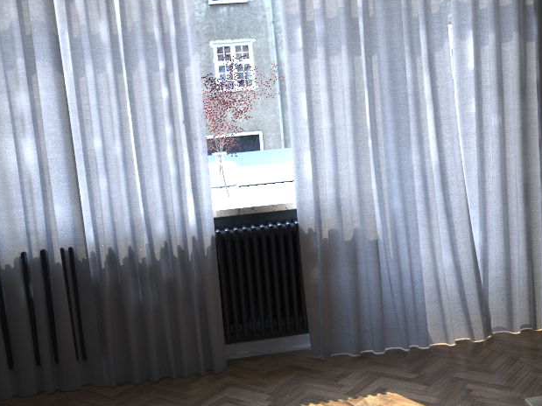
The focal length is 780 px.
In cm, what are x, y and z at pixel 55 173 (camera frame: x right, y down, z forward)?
(-106, -15, 389)

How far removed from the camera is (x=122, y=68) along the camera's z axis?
3776 mm

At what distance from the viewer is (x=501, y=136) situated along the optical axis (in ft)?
13.4

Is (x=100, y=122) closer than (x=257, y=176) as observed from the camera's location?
Yes

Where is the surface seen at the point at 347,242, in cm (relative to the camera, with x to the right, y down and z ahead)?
(40, 21, 405)

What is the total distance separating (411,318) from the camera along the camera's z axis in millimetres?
4182

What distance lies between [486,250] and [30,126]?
2.45 m

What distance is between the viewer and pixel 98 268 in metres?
3.91

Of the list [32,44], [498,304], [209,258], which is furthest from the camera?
[498,304]

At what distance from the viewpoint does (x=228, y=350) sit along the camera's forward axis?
4.27 m

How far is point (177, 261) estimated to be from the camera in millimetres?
3953

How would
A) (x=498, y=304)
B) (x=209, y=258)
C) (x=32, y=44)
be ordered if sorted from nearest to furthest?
(x=32, y=44) < (x=209, y=258) < (x=498, y=304)

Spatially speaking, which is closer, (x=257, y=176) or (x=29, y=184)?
(x=29, y=184)

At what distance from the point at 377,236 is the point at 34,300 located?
178 centimetres

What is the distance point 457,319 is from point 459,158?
2.91ft

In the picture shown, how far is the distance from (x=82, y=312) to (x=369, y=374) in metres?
1.48

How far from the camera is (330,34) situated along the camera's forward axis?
3875mm

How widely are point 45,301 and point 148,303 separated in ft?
1.70

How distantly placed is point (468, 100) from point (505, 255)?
881 mm

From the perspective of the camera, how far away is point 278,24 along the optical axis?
4.26 meters

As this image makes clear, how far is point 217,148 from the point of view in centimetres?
415

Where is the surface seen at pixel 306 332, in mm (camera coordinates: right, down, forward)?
(196, 720, 4327)

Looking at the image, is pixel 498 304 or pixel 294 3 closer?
pixel 294 3
